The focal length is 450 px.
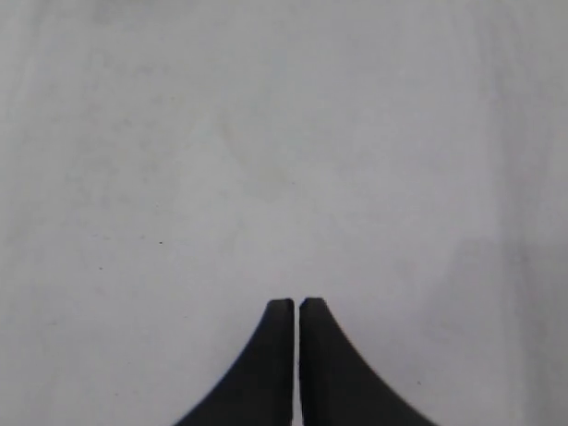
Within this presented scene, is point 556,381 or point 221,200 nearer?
point 556,381

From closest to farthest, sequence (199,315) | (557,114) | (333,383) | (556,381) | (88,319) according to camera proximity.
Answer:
(333,383), (556,381), (557,114), (199,315), (88,319)

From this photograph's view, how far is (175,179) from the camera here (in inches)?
12.18

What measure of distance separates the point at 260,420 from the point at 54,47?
0.462 meters

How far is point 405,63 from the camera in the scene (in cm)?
26.0

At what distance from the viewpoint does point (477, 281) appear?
204 mm

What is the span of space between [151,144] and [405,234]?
197 mm

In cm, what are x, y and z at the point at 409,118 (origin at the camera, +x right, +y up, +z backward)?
(6.8, 5.1, -24.6)

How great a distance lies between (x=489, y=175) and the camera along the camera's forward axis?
21.7cm

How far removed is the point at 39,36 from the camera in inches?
17.90

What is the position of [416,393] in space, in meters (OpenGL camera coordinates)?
(0.057, -0.077, -0.200)

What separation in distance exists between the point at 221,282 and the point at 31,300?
15.8 centimetres

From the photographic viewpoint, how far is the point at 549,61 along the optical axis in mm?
223

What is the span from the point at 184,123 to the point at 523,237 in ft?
0.745

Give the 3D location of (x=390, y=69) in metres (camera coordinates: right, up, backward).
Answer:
(0.062, 0.083, -0.263)

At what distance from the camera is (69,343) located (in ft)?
0.991

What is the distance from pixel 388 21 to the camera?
0.905ft

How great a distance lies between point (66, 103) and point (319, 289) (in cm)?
29.1

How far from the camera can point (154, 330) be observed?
0.275 m

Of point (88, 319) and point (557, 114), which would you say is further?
point (88, 319)

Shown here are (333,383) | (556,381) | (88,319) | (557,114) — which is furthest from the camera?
(88,319)

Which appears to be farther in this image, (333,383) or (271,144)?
(271,144)

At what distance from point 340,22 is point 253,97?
0.074 metres
